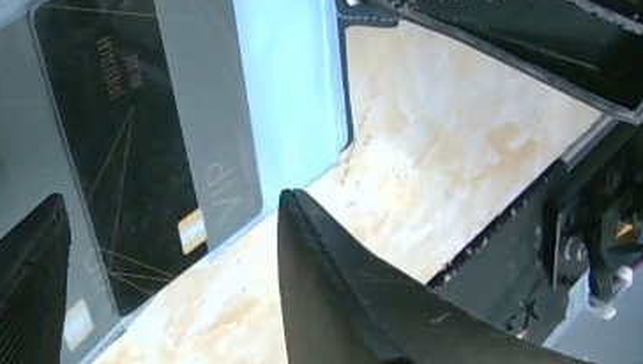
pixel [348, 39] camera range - 0.244m
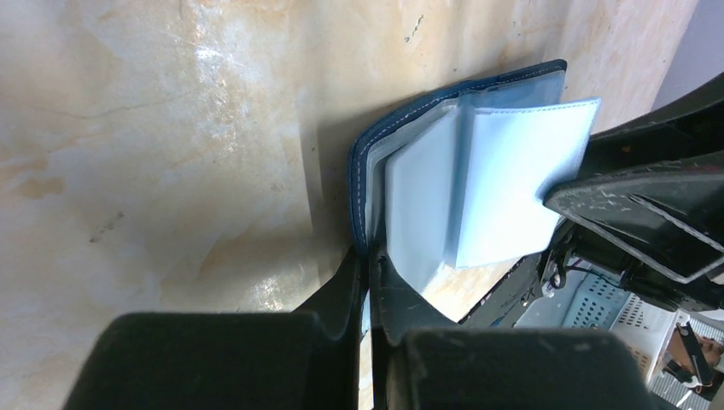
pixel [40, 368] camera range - 0.086m
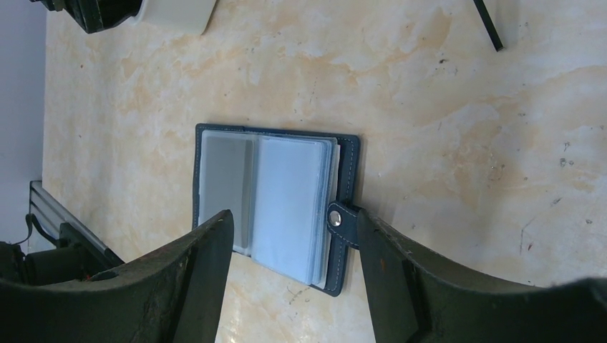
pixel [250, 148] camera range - 0.234m
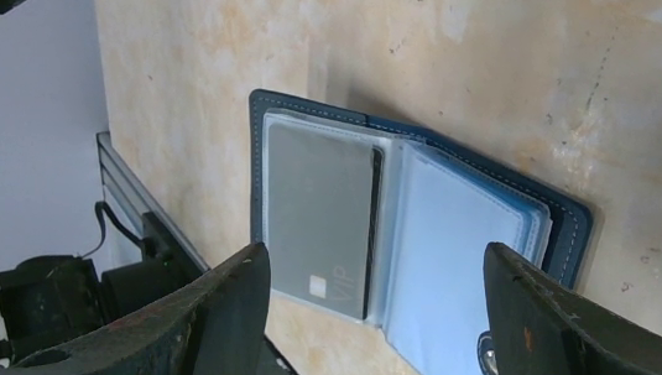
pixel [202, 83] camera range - 0.398m
